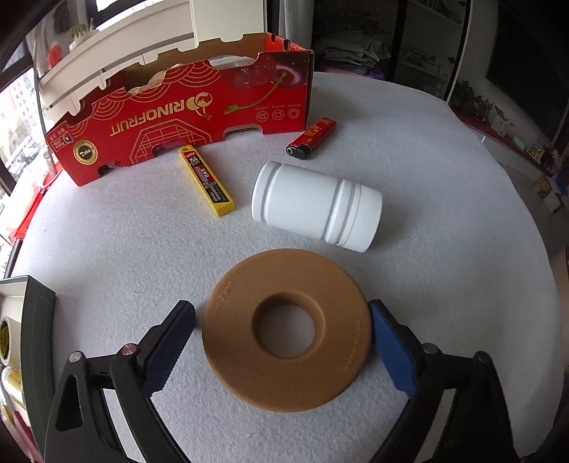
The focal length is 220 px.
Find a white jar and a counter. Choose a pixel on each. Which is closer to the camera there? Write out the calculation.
White jar: pixel (316, 206), depth ≈ 10.4 cm
Counter: pixel (106, 249), depth ≈ 13.3 cm
Comparison: 10.4 < 13.3
Answer: white jar
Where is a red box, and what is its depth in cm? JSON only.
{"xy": [185, 107], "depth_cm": 15.1}
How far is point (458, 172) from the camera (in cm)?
18.2
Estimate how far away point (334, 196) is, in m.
0.11
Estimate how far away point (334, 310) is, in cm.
9.8
